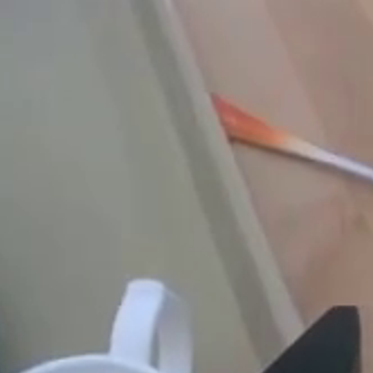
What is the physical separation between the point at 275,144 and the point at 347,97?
0.05 metres

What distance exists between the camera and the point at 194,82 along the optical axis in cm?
38.0

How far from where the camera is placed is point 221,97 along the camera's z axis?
388 mm

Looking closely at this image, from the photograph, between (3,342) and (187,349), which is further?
(3,342)

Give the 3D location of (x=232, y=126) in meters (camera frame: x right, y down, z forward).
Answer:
(0.025, -0.030, 0.375)

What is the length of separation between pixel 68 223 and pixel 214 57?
4.70 inches

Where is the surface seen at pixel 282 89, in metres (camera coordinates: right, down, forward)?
(0.051, -0.051, 0.385)

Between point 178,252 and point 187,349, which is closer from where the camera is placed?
point 187,349

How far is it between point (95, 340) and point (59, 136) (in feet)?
0.38

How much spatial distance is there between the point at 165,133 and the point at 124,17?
8.7cm

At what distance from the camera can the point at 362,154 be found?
354 mm

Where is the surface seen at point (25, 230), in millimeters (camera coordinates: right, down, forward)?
(-73, 21, 366)

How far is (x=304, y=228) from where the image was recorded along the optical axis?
339mm

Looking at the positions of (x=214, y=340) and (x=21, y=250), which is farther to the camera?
(x=21, y=250)

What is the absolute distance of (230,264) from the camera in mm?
333

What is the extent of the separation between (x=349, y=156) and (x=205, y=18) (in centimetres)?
12.2

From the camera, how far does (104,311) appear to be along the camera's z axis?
0.33m

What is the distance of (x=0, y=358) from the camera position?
0.33 meters

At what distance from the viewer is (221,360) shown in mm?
310

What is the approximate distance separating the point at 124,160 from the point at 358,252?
4.95 inches

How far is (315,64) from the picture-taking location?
15.31 inches
